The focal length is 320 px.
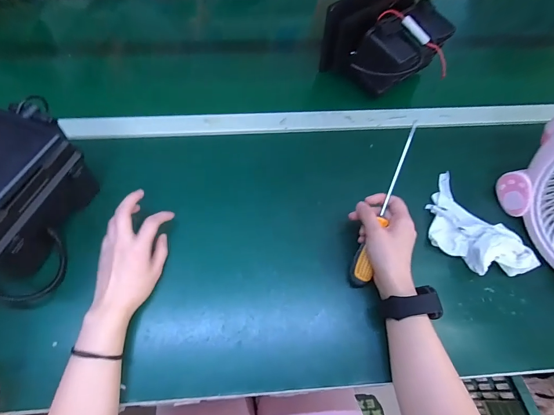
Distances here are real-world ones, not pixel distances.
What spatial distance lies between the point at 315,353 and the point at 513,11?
4.988 feet

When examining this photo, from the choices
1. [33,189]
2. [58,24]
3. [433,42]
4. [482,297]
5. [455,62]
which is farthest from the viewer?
[455,62]

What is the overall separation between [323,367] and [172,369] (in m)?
0.18

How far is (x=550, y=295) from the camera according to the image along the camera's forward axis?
1.553ft

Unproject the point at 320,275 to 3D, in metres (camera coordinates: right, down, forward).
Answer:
(0.059, 0.098, 0.463)

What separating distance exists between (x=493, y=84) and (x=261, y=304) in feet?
5.08

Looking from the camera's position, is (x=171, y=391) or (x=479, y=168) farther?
(x=479, y=168)

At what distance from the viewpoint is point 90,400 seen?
1.008 ft

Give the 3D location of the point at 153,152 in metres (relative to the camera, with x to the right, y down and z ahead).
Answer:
(-0.218, -0.095, 0.547)

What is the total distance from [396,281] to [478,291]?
145 millimetres

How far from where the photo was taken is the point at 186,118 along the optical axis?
54.7 centimetres

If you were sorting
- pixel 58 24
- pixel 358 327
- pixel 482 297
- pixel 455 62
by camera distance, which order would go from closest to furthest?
pixel 358 327, pixel 482 297, pixel 58 24, pixel 455 62

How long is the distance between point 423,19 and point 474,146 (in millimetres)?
246

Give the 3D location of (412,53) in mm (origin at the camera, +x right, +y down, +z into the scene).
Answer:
(217, -252, 570)

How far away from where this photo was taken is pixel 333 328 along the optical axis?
0.42 meters

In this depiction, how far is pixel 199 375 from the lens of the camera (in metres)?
0.37

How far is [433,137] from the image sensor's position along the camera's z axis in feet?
1.93

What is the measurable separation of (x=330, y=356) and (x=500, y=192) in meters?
0.37

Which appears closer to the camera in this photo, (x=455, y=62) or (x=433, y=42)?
(x=433, y=42)

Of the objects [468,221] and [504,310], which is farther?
[468,221]

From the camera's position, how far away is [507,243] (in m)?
0.47

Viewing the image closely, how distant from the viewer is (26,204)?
0.34m

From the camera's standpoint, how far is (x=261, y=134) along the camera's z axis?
56.8 cm
